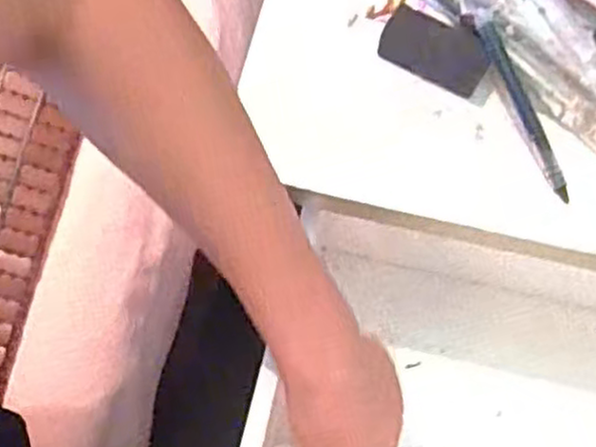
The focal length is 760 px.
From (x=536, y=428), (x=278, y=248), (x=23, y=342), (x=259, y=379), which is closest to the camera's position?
(x=278, y=248)

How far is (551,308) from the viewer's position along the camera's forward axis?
61.3 centimetres

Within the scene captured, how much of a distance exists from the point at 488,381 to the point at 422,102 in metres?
0.242

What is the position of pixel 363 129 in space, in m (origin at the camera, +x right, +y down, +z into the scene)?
(0.040, -0.056, 0.471)

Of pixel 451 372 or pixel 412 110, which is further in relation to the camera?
pixel 451 372

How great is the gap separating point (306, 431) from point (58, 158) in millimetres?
278

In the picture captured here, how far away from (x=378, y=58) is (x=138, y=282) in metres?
0.245

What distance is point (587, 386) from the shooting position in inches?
23.58

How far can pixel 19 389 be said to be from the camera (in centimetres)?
52.1

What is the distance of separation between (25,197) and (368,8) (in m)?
0.271

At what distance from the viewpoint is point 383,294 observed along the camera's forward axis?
61.6cm

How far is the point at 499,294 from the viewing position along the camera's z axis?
0.619m

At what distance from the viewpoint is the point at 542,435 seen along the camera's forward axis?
1.917 feet

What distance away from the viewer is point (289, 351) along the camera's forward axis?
395 millimetres

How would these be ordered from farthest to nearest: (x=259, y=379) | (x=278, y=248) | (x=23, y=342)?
(x=23, y=342)
(x=259, y=379)
(x=278, y=248)

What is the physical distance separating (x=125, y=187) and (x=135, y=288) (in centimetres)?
7.7

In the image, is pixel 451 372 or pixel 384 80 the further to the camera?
pixel 451 372

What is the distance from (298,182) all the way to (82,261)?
0.626ft

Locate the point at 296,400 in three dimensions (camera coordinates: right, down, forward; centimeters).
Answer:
(-0.1, 9.4, 39.4)

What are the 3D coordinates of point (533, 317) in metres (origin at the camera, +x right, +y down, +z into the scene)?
(0.188, 0.076, 0.611)

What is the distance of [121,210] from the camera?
0.566 meters

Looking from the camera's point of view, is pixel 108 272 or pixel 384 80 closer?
pixel 384 80

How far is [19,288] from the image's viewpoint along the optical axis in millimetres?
532
